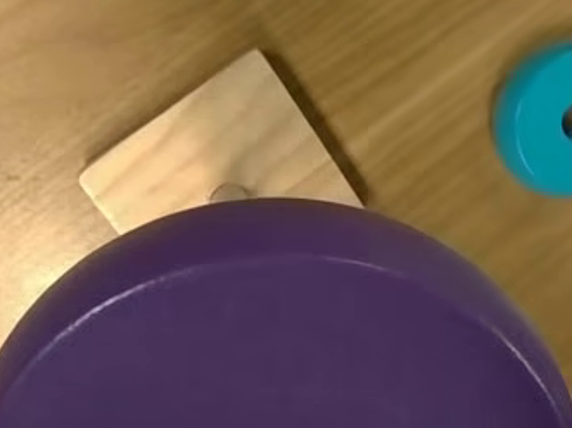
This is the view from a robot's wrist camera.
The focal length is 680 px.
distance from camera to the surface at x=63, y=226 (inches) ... 10.7
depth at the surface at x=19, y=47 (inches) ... 10.1
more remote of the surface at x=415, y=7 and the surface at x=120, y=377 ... surface at x=415, y=7
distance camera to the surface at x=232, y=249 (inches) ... 2.8
